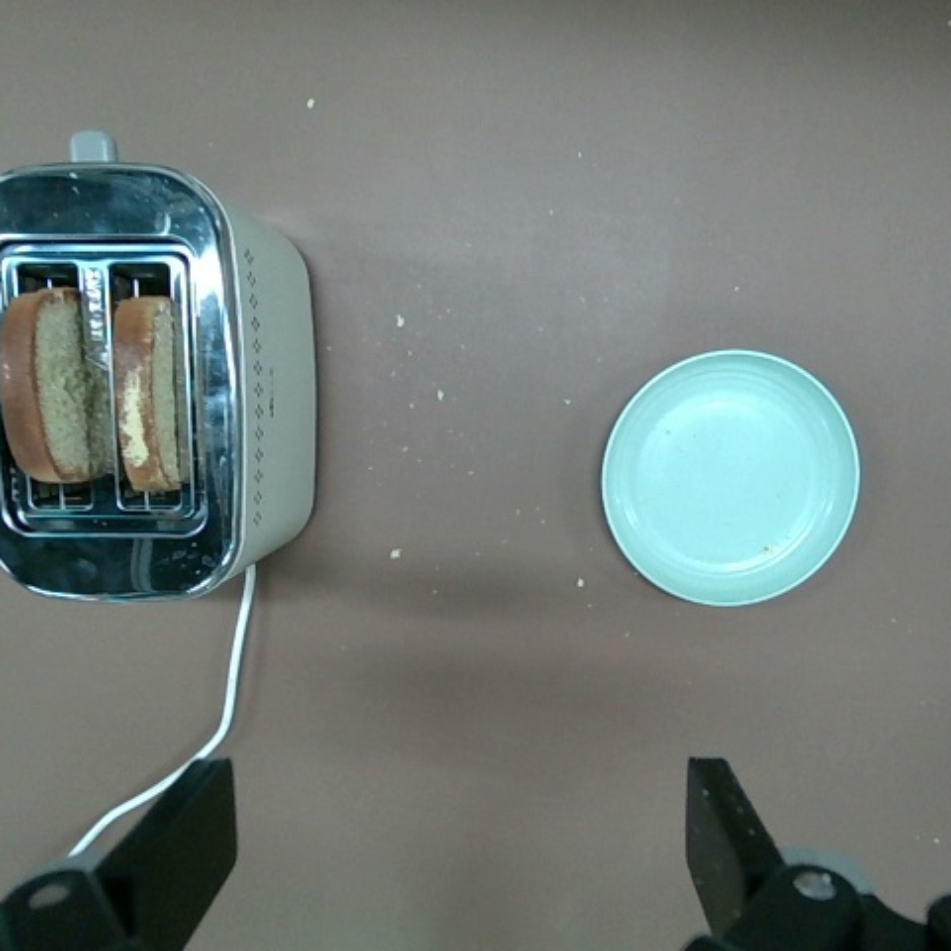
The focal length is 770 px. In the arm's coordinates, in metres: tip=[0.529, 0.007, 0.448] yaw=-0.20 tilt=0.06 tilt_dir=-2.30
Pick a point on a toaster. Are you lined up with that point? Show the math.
Toaster: pixel (102, 226)
Spot straight below the gripper: (516, 481)
Offset right in the image ≈ -0.220 m
Offset up in the image ≈ 0.169 m
Image right, in the arm's axes = (cos(yaw), sin(yaw)) = (cos(-0.20), sin(-0.20)) = (0.980, -0.199)
Image up, in the arm's axes = (-sin(yaw), cos(yaw)) = (0.199, 0.980)
Move = offset right × image right + offset up × image up = -0.220 × (0.980, -0.199) + 0.169 × (0.199, 0.980) = (-0.182, 0.209) m
New position = tip + move = (0.529, 0.007) + (-0.182, 0.209) = (0.347, 0.216) m
Distance to move = √((-0.182)² + 0.209²) = 0.277 m
Lined up (within 0.02 m)? 0.277 ≥ 0.02, so no
